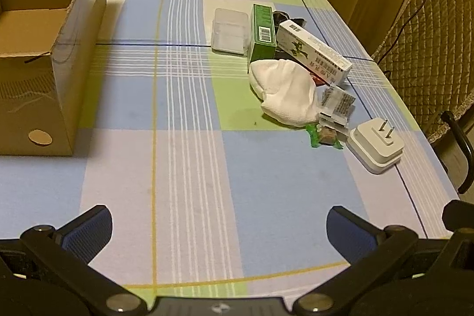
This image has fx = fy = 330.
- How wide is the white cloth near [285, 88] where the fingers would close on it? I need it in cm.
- ~7.9 cm
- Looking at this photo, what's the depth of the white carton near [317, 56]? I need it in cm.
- ~46.4 cm
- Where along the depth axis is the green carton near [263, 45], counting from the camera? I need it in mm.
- ~426 mm
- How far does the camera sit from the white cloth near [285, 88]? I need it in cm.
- ~39.4 cm
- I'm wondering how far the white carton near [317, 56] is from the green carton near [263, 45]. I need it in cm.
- ~9.4 cm
